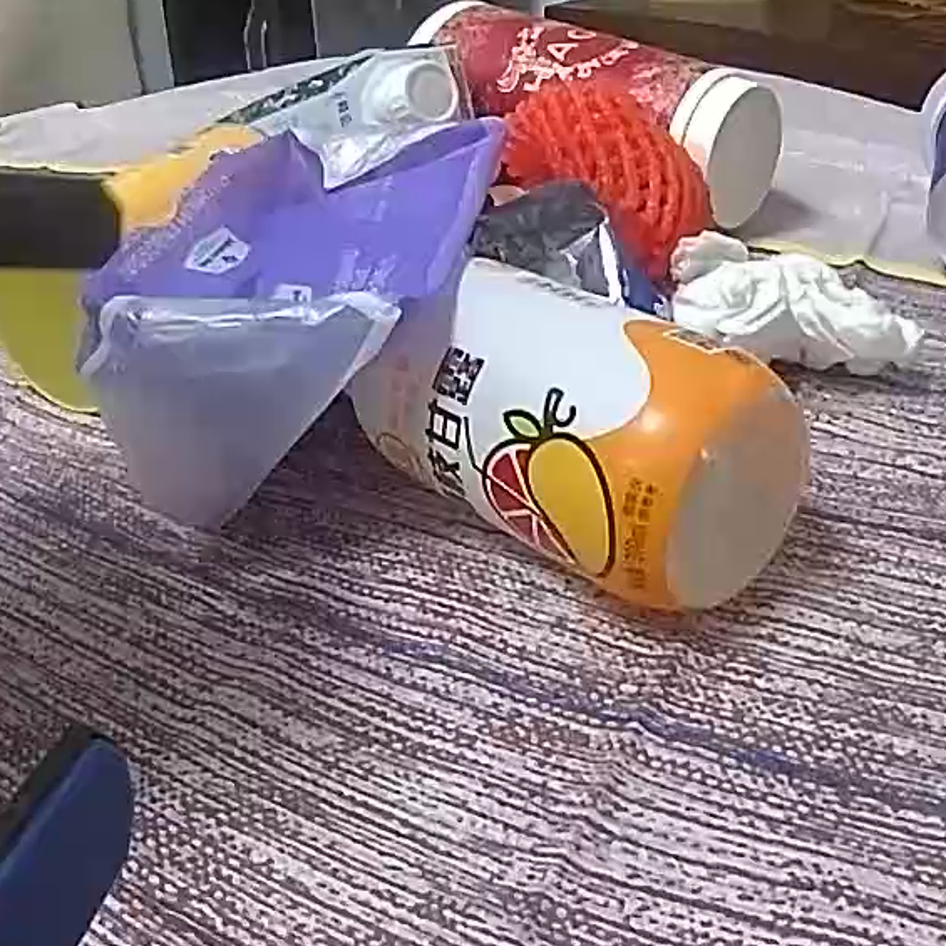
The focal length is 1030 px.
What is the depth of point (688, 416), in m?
0.202
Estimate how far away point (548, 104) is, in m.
0.362
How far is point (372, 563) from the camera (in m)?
0.251
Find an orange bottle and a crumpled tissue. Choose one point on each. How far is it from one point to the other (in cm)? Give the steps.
Orange bottle: at (595, 429), depth ~ 20.7 cm
Crumpled tissue: at (796, 312), depth ~ 29.4 cm
Gap in the image plane ~ 7.2 cm
Depth gap = 29.4 - 20.7 = 8.7 cm
Distance = sqrt(gap in the image plane**2 + depth gap**2) = sqrt(7.2**2 + 8.7**2) = 11.3 cm
